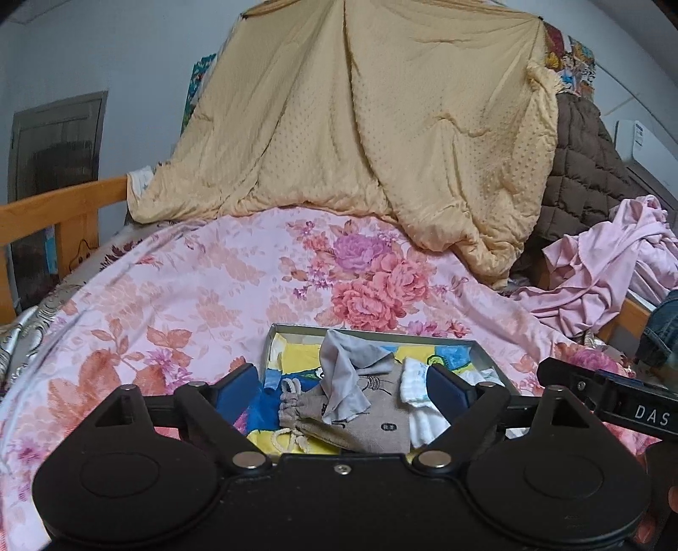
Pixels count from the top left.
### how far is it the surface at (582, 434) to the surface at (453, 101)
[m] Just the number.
1.14

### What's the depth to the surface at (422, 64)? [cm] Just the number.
89

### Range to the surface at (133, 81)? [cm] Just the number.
94

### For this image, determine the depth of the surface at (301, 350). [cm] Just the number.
46

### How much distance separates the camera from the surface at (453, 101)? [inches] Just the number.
35

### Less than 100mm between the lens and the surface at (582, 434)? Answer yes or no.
yes

